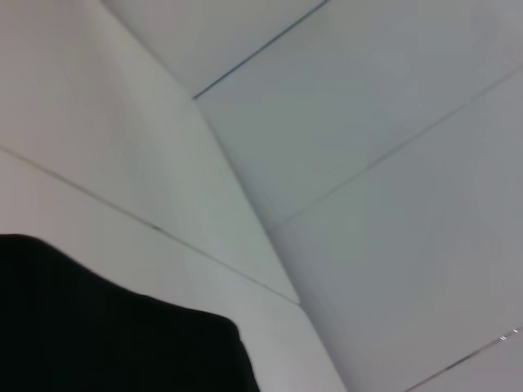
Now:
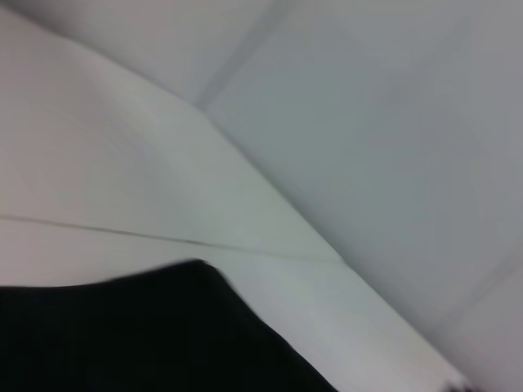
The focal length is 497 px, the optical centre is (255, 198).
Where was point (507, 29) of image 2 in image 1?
[509, 92]
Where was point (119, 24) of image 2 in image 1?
out of view
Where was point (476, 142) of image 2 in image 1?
[450, 195]
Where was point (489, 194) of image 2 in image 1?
[449, 250]
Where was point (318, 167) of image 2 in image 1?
[286, 178]
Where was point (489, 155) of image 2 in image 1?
[460, 211]
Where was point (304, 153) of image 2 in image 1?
[275, 161]
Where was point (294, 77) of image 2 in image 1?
[286, 82]
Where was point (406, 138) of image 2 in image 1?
[382, 172]
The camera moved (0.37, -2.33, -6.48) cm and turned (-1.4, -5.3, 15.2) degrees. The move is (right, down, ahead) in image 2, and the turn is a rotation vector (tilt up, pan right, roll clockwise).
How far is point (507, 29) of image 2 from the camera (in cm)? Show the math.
Same point in image 1: (509, 92)
Lens distortion: small
Without the rotation = (509, 92) rotated by (1.4, 5.3, -15.2) degrees = (530, 1)
Parallax in y = 1 - 29 = -28 px
Pixels from centre = 1 - 198 = -197 px
Depth = (focal length * move down - pixels from centre * move ahead) / parallax = (497 * (-2.33) - (-197) * (-6.48)) / (-28) = (-1158.01 - 1276.56) / (-28) = -2434.57 / (-28) = 86.9 cm
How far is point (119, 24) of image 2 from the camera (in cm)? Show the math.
Same point in image 1: out of view, so can't triangulate
Depth by eye ≈ 92.5 cm
